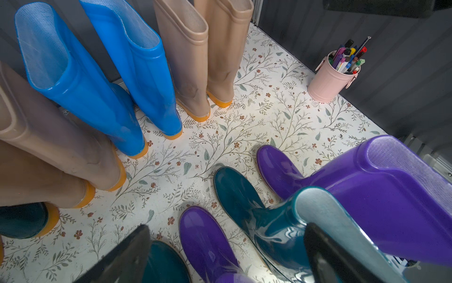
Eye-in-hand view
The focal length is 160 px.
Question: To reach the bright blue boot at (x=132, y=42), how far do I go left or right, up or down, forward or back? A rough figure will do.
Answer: 5 inches left; 4 inches up; 7 inches forward

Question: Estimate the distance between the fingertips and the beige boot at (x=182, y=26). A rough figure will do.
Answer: approximately 10 inches

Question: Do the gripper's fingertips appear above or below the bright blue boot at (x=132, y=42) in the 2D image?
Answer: below

